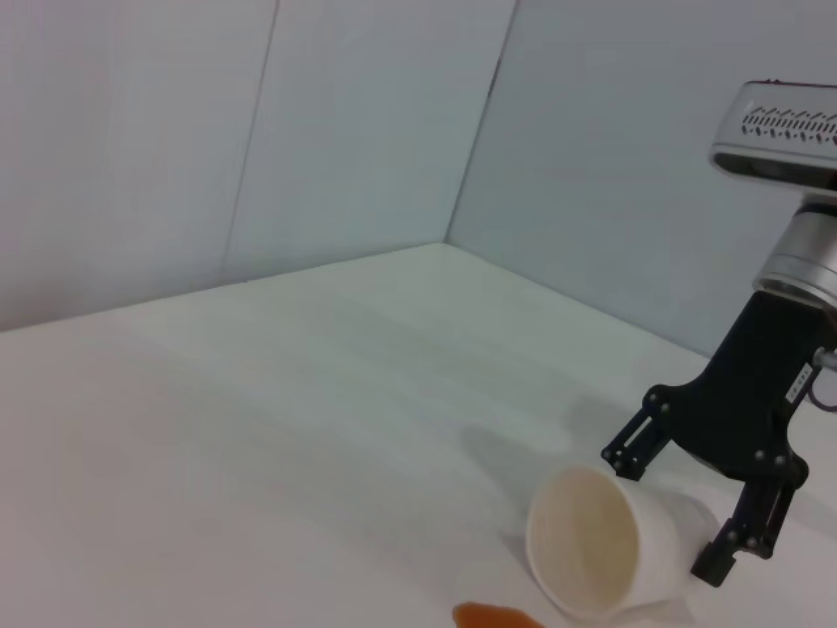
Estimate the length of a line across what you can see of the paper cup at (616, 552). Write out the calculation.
Real size ≈ 8.3 cm
Endpoints: (527, 524), (691, 576)
Size in the image = √((691 − 527)² + (576 − 524)²) = 172 px
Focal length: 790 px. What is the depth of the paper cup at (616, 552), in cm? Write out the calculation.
Distance from the camera = focal length × real size ÷ size in the image = 790 × 8.3 ÷ 172 = 38.1 cm
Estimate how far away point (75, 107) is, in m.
0.47
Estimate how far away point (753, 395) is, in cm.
37.9
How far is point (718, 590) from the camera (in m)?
0.45
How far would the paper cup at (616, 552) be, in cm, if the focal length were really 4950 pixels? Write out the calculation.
Distance from the camera = focal length × real size ÷ size in the image = 4950 × 8.3 ÷ 172 = 238.9 cm
